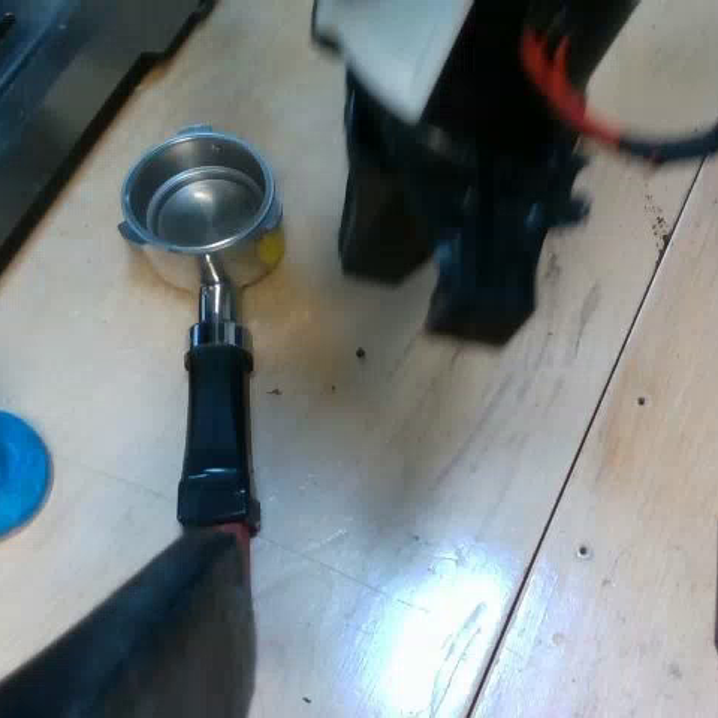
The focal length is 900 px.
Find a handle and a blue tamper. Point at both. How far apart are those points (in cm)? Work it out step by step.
Handle: pixel (217, 434), depth ≈ 33.5 cm
Blue tamper: pixel (3, 471), depth ≈ 33.1 cm
Gap across the image ≈ 7.7 cm
Depth gap = 33.5 - 33.1 = 0.4 cm
Straight-line distance = sqrt(gap across the image^2 + depth gap^2) = sqrt(7.7^2 + 0.4^2) = 7.7 cm
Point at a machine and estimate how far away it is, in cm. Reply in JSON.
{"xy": [41, 105], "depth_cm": 35.2}
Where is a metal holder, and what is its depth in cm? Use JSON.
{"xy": [205, 201], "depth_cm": 37.9}
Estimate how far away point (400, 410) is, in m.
0.37
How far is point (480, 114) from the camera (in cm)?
21.3
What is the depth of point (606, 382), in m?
0.39
